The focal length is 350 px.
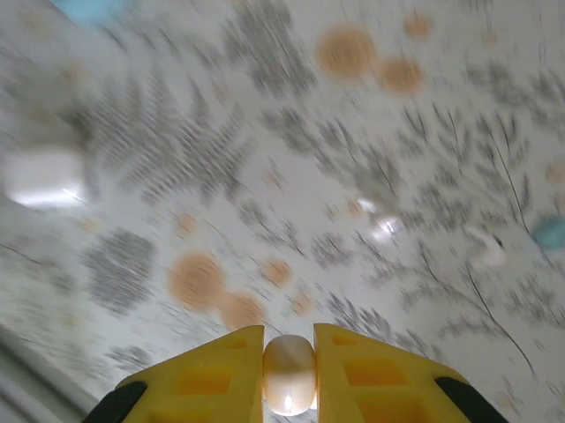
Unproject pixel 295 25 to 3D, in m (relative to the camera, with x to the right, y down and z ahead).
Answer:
(0.008, -0.137, 0.253)

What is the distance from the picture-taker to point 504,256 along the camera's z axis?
22.1cm

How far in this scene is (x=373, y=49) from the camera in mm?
244

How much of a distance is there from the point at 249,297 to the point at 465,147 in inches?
7.04

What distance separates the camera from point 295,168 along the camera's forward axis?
243mm

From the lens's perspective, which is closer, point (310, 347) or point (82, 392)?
point (310, 347)

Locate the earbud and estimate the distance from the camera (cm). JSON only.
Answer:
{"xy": [290, 374], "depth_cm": 7.7}

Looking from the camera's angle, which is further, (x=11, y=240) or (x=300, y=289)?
(x=11, y=240)

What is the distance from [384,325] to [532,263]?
10.3cm

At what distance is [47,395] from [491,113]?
0.374 m

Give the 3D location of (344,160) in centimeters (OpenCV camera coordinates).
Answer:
(4.1, -3.5, 23.9)

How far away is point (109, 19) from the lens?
272 millimetres

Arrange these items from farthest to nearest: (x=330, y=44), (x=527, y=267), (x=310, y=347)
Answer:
(x=330, y=44) > (x=527, y=267) > (x=310, y=347)

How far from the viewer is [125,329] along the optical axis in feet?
0.815

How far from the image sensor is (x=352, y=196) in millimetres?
237

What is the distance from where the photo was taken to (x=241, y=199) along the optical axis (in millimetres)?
246

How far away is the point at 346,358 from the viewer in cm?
7.1
